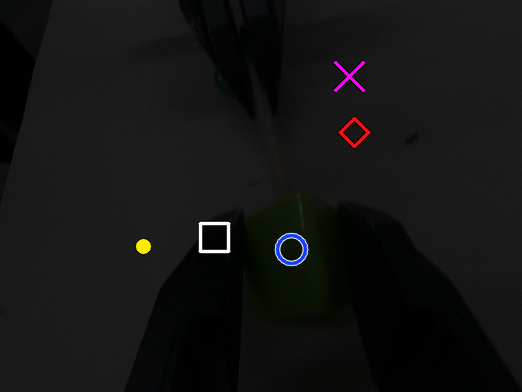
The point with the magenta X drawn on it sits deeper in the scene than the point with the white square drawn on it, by 5.5 cm.
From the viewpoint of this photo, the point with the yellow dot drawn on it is 10.8 cm away.
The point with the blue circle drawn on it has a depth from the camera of 8.3 cm.
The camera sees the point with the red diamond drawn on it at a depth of 11.7 cm.
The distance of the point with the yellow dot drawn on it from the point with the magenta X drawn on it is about 10.3 cm.
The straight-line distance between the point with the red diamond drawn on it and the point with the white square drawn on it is 7.0 cm.
